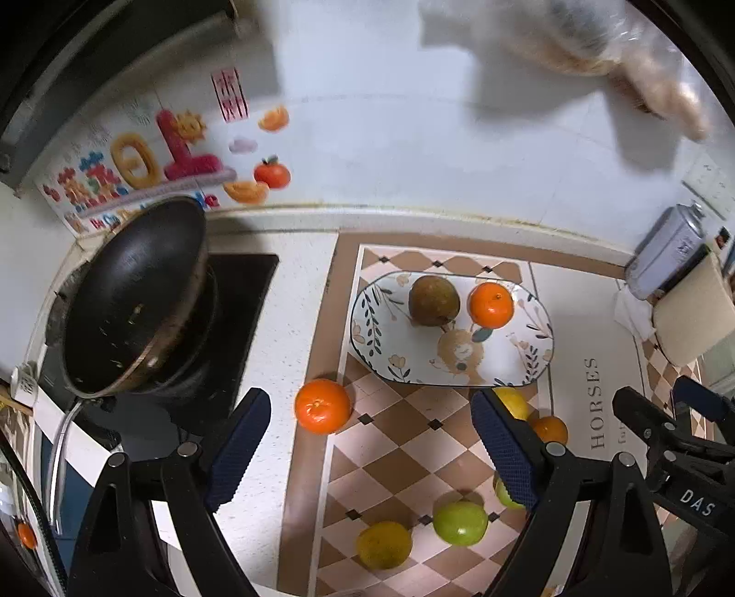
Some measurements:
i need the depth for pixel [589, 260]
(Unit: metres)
Maybe 0.429 metres.
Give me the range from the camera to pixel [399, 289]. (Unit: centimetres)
39.1 centimetres from the camera.
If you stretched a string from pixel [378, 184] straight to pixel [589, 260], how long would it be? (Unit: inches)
They're about 17.1 inches apart.
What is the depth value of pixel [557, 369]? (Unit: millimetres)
335 millimetres from the camera.
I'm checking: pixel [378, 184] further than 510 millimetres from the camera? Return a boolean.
false
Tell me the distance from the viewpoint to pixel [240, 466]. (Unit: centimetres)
It's 7.8 centimetres away.
